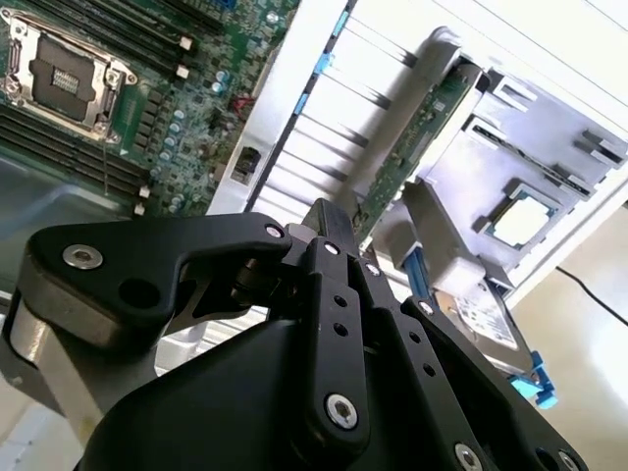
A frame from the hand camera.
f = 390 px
lens-to-point at (287, 441) distance: 6.1 cm
deeper of the point at (43, 274) and the point at (306, 315): the point at (306, 315)
the point at (523, 168) vs the point at (580, 393) closest: the point at (523, 168)
the point at (330, 285) depth (from camera): 9.5 cm
